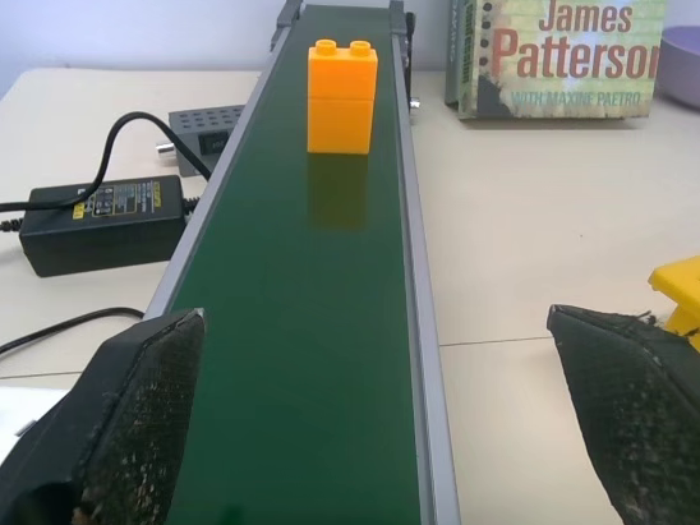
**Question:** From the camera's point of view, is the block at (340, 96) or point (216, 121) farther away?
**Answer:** Point (216, 121)

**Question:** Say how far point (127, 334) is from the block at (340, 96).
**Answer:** Around 18.5 centimeters

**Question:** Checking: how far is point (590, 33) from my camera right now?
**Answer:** Around 44.0 centimeters

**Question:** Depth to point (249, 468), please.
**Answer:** Around 12.3 centimeters

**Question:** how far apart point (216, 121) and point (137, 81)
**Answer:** Around 20.3 centimeters

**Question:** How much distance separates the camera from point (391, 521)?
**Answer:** Around 11.6 centimeters

